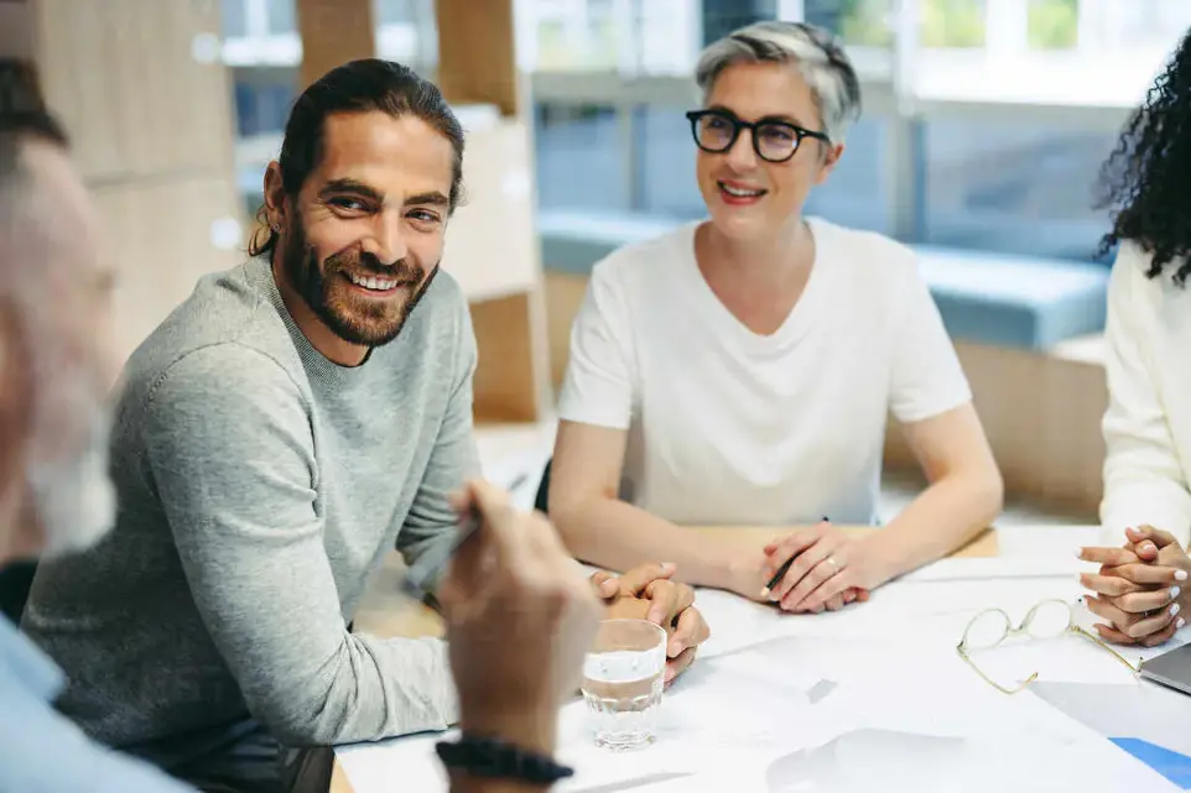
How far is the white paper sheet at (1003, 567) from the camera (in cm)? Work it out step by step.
Opposite edges: (916, 571), (1086, 566)
Real size ≈ 20.3 cm
Size in pixels = √((1086 − 916)² + (571 − 566)²) = 170 px
Focal length ≈ 1310 px
Depth = focal length × real size / size in pixels = 1310 × 20.3 / 170 = 156.4 cm
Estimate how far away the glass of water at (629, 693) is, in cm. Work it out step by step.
Opposite edges: (628, 618), (616, 750)
Real size ≈ 12.1 cm
Size in pixels = √((628 − 616)² + (750 − 618)²) = 133 px
Depth = focal length × real size / size in pixels = 1310 × 12.1 / 133 = 119.2 cm
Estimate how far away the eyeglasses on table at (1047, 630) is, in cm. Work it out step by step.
Opposite edges: (956, 645), (1137, 675)
Real size ≈ 19.5 cm
Size in pixels = √((1137 − 956)² + (675 − 645)²) = 183 px
Depth = focal length × real size / size in pixels = 1310 × 19.5 / 183 = 139.6 cm
